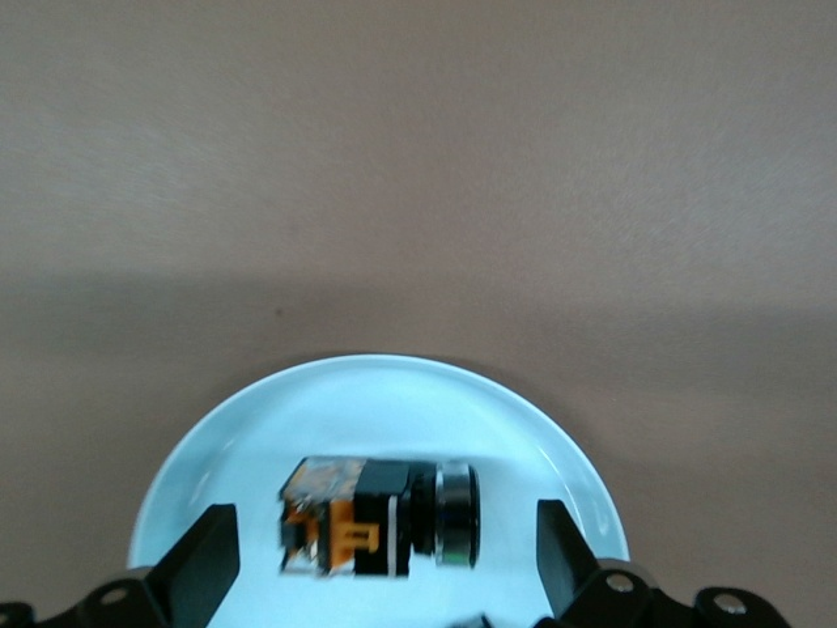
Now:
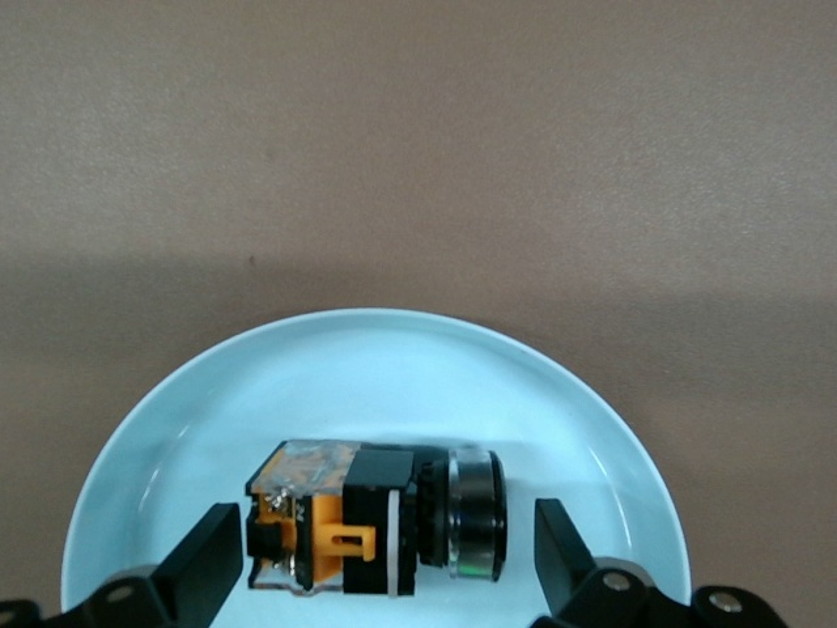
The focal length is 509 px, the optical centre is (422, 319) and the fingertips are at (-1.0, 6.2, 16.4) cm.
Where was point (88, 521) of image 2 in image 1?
[153, 513]
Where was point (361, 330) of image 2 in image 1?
[367, 370]
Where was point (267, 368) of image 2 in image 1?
[293, 399]
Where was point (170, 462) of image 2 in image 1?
[216, 472]
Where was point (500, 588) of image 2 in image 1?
[475, 572]
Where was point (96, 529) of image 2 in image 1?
[159, 520]
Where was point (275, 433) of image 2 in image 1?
[298, 450]
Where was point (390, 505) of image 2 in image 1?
[389, 508]
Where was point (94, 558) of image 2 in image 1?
[157, 542]
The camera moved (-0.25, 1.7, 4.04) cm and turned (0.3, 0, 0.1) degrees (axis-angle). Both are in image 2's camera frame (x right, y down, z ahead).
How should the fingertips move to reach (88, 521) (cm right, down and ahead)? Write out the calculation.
In image 1: (153, 513)
Lens distortion: small
Without the rotation = (153, 513) rotated by (-0.3, 0, -0.1) degrees = (153, 517)
Parallax in x = 153 - 88 = 65 px
Pixels from centre = 153 - 422 = -269 px
Depth = (focal length * move right - pixels from centre * move ahead) / parallax = (509 * (-0.25) - (-269) * 4.04) / 65 = (-127.25 - (-1086.76)) / 65 = 959.51 / 65 = 14.8 cm
Right of the camera ~ -9.9 cm
Down from the camera ~ 5.9 cm
From the fingertips = (right, down, depth) - fingertips = (-9.9, 5.9, 14.8) - (-1.0, 6.2, 16.4) = (-8.9, -0.3, -1.6) cm
Is that point where the fingertips would close? no
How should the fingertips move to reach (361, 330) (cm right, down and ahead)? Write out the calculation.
In image 1: (367, 370)
Lens distortion: small
Without the rotation = (367, 370) rotated by (-0.3, 0, -0.1) degrees = (367, 373)
Parallax in y = 373 - 330 = 43 px
Pixels from centre = 373 - 319 = 54 px
Depth = (focal length * move down - pixels from centre * move ahead) / parallax = (509 * 1.7 - 54 * 4.04) / 43 = (865.3 - 218.16) / 43 = 647.14 / 43 = 15.0 cm
Right of the camera = (x - centre x) * depth / focal length = (361 - 422) * 15.0 / 509 = -1.8 cm
Down from the camera = (y - centre y) * depth / focal length = (330 - 319) * 15.0 / 509 = 0.3 cm
From the fingertips = (right, down, depth) - fingertips = (-1.8, 0.3, 15.0) - (-1.0, 6.2, 16.4) = (-0.8, -5.9, -1.4) cm
Is that point where the fingertips would close? no
